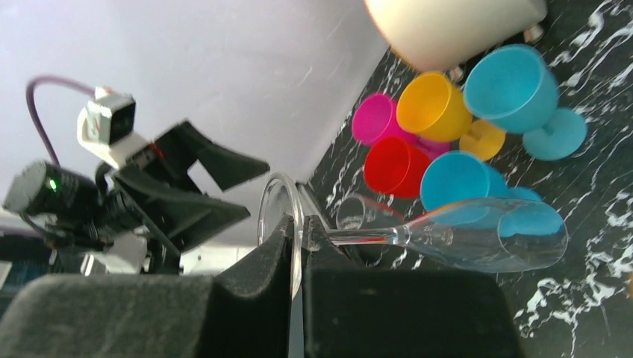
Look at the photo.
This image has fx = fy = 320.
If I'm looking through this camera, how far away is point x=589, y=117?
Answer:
0.42 m
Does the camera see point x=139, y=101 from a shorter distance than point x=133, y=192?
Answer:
nope
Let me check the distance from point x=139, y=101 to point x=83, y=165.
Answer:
0.19 m
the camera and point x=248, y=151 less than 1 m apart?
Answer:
yep
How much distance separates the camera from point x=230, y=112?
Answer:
0.75 m
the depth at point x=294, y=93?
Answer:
0.78 m
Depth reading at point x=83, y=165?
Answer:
0.70 m
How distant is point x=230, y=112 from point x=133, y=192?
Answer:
0.49 m
